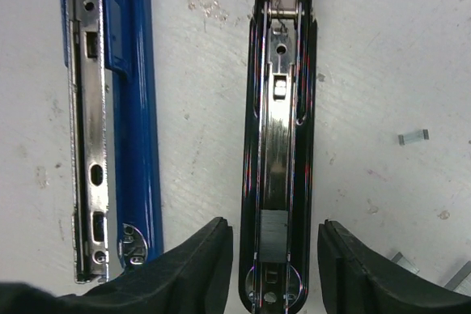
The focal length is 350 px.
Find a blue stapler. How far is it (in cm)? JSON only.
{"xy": [106, 13], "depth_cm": 14.5}
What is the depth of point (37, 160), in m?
0.182
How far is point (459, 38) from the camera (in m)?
0.169
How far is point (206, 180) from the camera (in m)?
0.181
